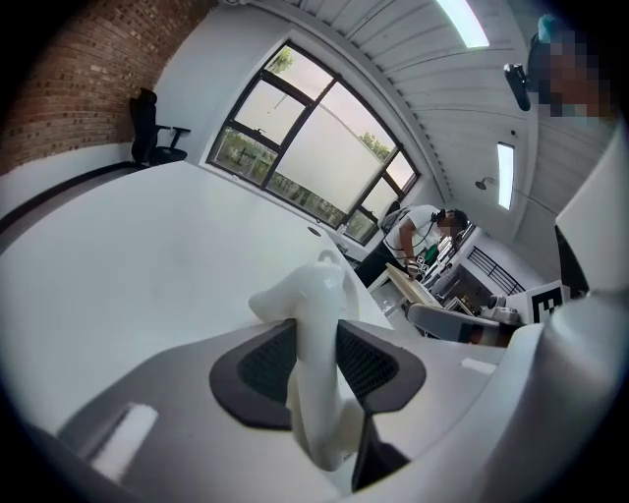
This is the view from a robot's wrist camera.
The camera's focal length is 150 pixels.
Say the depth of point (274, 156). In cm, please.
194 cm.
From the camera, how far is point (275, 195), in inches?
Depth: 89 in.
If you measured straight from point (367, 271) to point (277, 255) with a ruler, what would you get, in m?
approx 1.22 m
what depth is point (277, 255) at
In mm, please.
I'd estimate 277 mm.
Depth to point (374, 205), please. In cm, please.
285 cm, roughly.
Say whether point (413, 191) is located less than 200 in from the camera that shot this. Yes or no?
yes
